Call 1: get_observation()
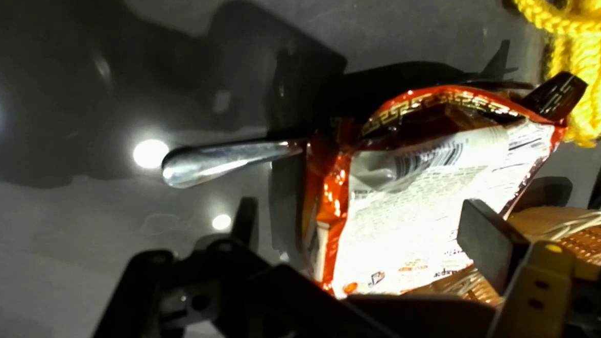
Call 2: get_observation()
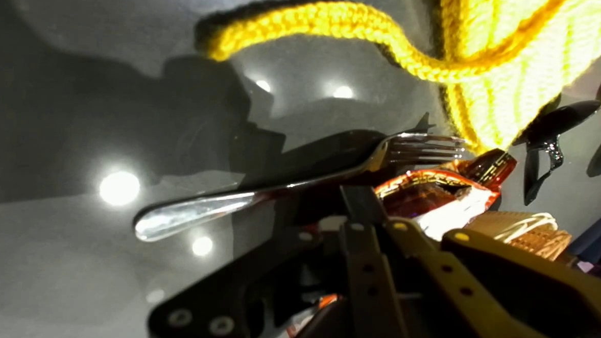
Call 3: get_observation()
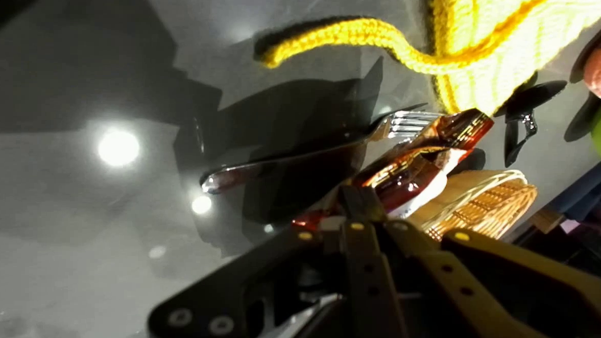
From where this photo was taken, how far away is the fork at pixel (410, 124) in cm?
Around 31.1 centimetres.

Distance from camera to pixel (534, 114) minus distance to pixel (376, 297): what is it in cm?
Around 37.5 centimetres.

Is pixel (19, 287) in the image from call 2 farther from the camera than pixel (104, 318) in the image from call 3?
Nope.

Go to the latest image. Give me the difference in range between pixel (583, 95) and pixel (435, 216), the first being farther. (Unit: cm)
Around 13.3 centimetres.

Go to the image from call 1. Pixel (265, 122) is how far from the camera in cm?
Around 17.6 centimetres.

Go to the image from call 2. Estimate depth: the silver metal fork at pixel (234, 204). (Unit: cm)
Around 19.9 centimetres.

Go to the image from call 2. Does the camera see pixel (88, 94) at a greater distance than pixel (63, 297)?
Nope.

